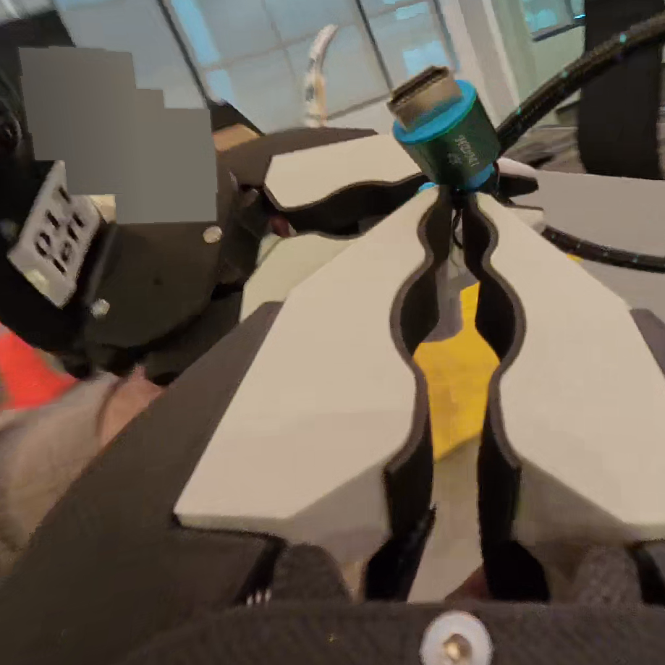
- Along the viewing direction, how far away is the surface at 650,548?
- Approximately 6.0 cm
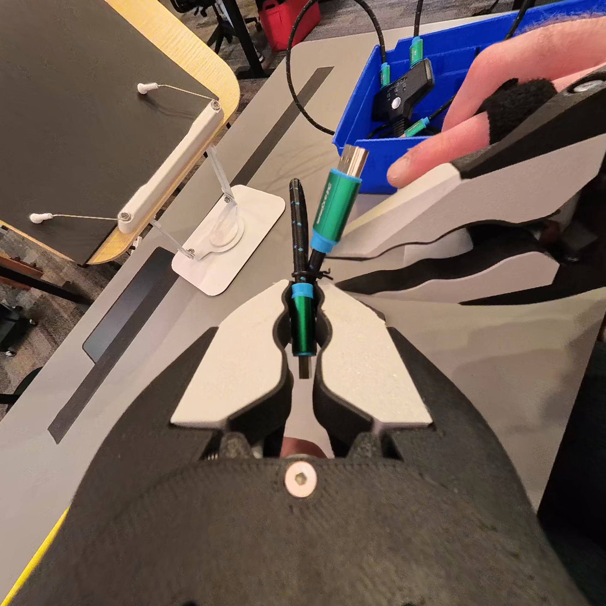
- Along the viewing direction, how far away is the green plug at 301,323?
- Approximately 11.2 cm
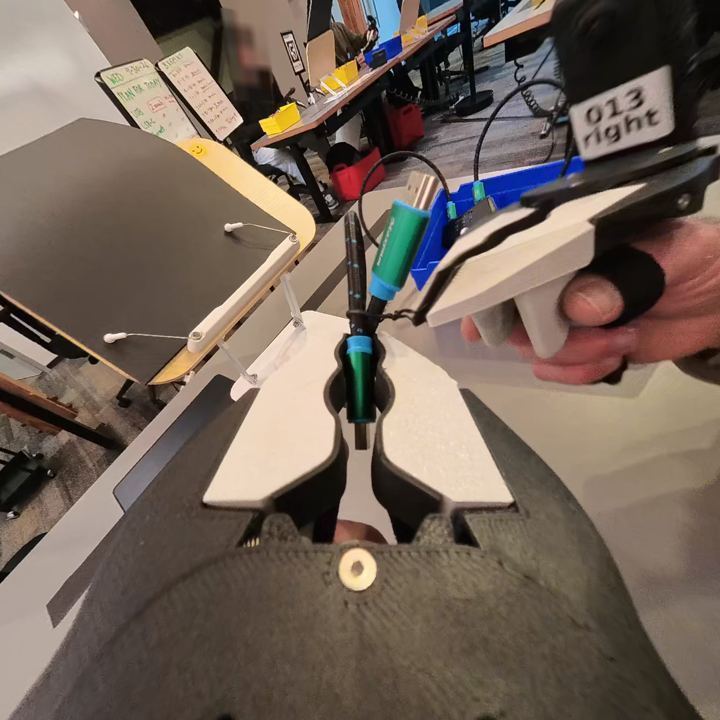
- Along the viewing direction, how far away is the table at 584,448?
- Approximately 29.1 cm
